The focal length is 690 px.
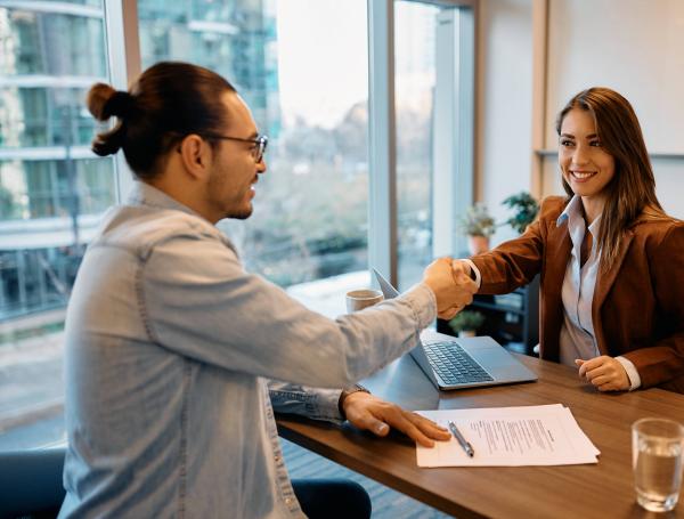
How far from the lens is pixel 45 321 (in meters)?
2.62

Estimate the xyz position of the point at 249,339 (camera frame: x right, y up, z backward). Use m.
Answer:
(-0.14, -0.12, -1.02)

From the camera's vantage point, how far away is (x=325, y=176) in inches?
136

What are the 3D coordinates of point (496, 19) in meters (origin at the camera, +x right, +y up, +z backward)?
(0.83, 1.29, -3.72)

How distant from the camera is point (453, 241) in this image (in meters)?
4.06

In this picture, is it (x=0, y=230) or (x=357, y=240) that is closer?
(x=0, y=230)

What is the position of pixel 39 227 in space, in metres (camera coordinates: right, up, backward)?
(-1.11, 0.12, -2.54)

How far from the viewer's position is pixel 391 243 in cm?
357

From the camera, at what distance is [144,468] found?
1.03m

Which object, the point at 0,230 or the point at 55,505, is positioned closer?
the point at 55,505

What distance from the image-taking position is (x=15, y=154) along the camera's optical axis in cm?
243

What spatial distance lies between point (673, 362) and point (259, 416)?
0.94 meters

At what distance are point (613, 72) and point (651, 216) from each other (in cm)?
200

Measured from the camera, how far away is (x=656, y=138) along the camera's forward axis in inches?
129

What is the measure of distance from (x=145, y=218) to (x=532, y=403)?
0.83 metres

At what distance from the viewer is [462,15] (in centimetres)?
380

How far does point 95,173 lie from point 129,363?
71.4 inches

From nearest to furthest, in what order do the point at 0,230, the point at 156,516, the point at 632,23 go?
the point at 156,516
the point at 0,230
the point at 632,23

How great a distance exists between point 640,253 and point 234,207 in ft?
3.19

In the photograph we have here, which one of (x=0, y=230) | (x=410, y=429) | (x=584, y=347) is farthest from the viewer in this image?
(x=0, y=230)

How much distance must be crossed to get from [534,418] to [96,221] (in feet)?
6.43

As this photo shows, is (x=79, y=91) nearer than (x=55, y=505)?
No

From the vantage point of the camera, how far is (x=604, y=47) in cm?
341
